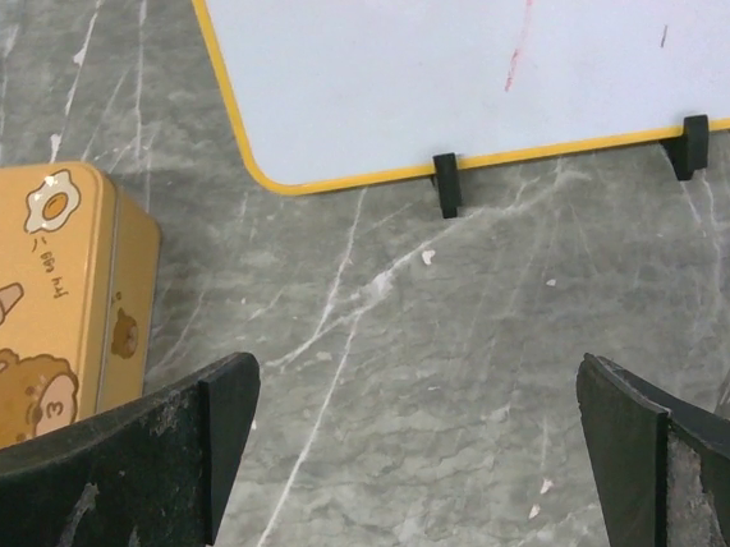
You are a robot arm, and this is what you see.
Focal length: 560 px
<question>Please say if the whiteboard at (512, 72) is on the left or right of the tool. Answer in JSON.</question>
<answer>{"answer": "right"}</answer>
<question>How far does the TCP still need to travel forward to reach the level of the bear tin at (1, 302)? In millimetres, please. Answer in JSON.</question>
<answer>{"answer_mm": 92}</answer>
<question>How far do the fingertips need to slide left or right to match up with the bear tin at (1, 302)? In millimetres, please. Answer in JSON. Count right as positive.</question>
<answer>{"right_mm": -212}</answer>
